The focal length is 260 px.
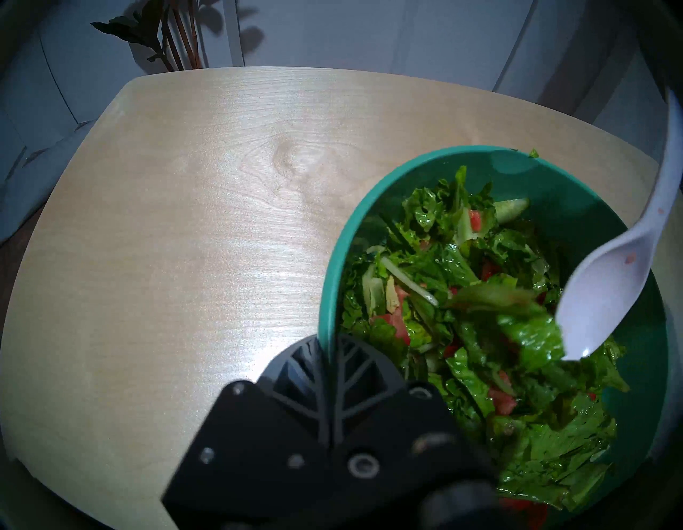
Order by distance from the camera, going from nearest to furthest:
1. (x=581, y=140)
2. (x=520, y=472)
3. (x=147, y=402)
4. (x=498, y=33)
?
1. (x=520, y=472)
2. (x=147, y=402)
3. (x=581, y=140)
4. (x=498, y=33)

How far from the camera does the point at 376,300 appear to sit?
137 millimetres

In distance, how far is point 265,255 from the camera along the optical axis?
20.0 centimetres

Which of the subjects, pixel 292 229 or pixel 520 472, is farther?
pixel 292 229

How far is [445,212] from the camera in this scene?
153 mm

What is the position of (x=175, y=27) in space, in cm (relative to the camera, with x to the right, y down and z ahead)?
(-66.1, -97.1, 82.5)

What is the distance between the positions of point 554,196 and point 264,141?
0.848 ft

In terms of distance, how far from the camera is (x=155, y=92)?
289mm

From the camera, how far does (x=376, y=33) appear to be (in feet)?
3.631

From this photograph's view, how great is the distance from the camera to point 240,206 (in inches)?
8.59

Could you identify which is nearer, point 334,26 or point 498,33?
point 498,33

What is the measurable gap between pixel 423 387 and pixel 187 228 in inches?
8.24

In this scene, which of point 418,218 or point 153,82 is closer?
point 418,218

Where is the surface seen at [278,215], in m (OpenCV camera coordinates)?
(-0.048, -0.040, 0.217)

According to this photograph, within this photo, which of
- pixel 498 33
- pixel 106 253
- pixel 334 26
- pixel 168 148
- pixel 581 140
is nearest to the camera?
pixel 106 253

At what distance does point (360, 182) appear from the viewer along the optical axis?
0.239 metres

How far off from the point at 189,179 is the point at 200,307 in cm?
12.5

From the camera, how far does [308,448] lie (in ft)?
0.176

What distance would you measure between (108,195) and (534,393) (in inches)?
13.89

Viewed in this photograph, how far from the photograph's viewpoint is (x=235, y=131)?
259mm

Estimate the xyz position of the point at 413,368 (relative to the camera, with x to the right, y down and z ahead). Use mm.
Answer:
(38, 52, 124)

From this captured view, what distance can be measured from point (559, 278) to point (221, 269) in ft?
0.825

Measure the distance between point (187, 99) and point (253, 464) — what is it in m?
0.372
